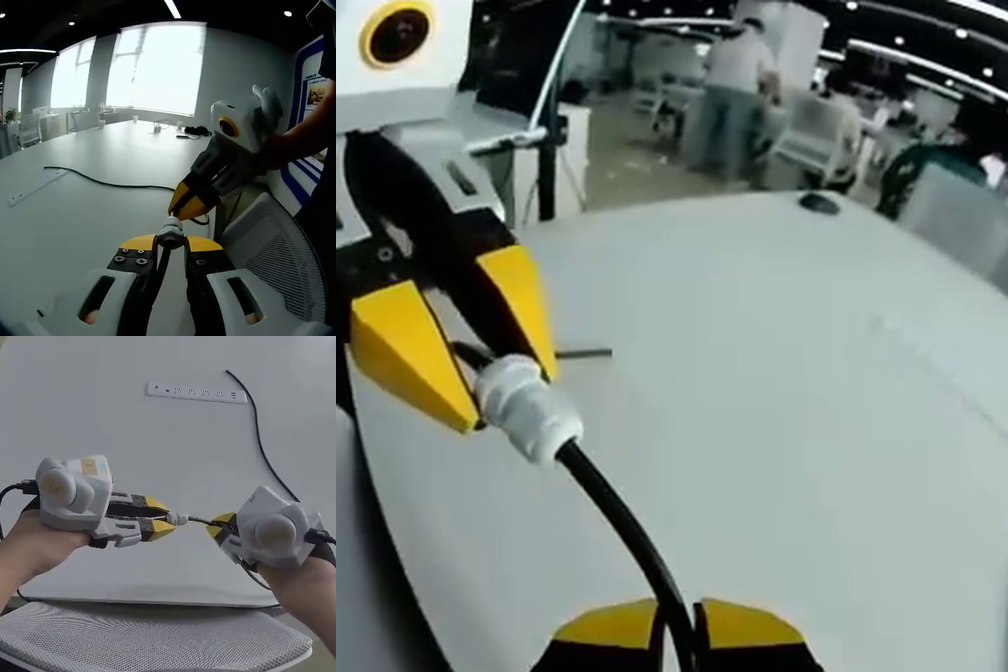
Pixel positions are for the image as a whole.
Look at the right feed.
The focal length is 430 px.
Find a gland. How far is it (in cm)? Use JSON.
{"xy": [527, 408], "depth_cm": 11.2}
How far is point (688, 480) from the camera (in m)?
0.32
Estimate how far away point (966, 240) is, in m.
0.85
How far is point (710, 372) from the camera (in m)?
0.41
